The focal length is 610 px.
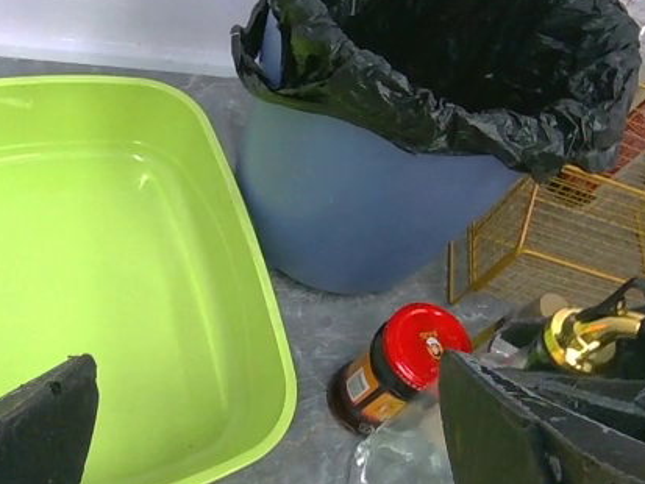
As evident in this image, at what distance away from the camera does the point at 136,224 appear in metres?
0.55

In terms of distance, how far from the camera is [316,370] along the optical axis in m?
0.54

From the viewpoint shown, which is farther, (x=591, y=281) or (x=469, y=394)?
(x=591, y=281)

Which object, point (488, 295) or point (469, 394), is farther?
point (488, 295)

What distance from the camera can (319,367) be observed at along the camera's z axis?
1.770 ft

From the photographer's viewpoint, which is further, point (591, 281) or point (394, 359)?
point (591, 281)

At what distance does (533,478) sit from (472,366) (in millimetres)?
39

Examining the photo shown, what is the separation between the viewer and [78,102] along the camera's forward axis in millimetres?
535

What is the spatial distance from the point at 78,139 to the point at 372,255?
294 mm

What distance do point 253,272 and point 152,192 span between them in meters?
0.16

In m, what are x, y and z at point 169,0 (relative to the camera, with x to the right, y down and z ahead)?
(-0.158, -0.247, 0.636)

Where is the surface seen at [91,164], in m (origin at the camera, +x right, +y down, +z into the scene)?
(-0.218, -0.073, 0.569)

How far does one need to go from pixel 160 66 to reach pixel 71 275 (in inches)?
11.03

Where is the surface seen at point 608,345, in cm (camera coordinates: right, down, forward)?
(13.3, 4.9, 29.1)

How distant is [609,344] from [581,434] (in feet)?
0.72

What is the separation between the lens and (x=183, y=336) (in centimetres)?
51.2

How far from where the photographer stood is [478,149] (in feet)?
1.17

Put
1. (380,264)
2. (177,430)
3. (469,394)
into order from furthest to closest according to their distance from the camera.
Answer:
1. (380,264)
2. (177,430)
3. (469,394)

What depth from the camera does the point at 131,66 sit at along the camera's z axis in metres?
0.66

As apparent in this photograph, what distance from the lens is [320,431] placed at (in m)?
0.51

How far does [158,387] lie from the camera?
18.94 inches

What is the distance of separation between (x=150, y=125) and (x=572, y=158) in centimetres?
36.9

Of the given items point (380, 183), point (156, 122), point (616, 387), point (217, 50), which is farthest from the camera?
point (217, 50)
